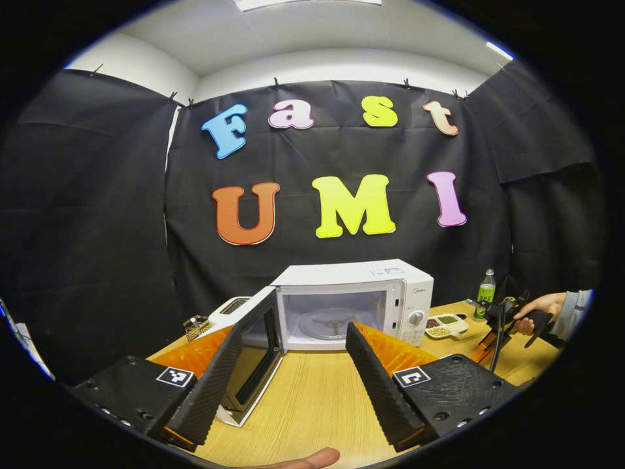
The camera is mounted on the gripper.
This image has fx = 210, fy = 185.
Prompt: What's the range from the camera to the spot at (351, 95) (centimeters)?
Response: 88.7 centimeters

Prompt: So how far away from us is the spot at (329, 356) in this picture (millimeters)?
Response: 478 millimeters

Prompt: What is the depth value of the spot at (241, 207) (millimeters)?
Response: 899 millimeters

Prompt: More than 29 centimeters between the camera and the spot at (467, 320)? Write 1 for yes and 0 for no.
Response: 1

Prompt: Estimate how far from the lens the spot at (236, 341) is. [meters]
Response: 0.119 meters

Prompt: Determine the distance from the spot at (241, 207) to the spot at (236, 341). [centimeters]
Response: 85.6 centimeters

